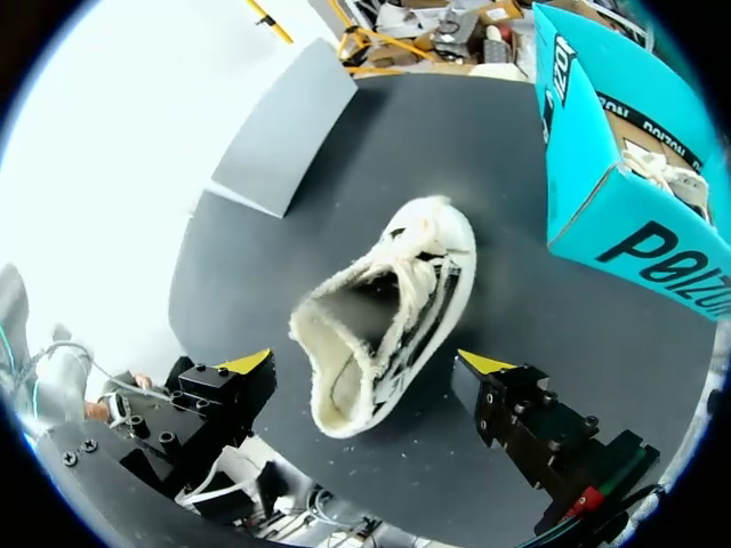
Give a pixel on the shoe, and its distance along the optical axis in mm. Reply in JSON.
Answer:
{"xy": [383, 314], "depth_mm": 166}

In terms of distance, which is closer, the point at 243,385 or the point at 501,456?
the point at 243,385

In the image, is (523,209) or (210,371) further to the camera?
(523,209)

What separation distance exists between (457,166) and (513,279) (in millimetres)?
147

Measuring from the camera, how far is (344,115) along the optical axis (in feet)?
1.17

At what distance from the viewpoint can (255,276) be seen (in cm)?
36.4

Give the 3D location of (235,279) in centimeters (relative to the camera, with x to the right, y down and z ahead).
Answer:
(-23.3, 1.4, 38.8)

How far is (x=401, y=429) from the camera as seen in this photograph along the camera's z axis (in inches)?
8.76

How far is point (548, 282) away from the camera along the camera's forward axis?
0.625 feet

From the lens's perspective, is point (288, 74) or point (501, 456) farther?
point (288, 74)

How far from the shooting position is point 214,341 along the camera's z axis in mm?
392

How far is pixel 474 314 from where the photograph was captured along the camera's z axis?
8.65 inches

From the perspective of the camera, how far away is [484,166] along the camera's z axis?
0.24m

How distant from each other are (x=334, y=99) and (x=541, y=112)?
0.33m

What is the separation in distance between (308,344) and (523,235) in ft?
0.77

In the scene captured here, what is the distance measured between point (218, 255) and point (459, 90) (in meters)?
0.53

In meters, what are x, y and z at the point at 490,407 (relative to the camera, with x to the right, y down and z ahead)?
(0.045, 0.049, 0.069)

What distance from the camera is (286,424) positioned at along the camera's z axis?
286 millimetres
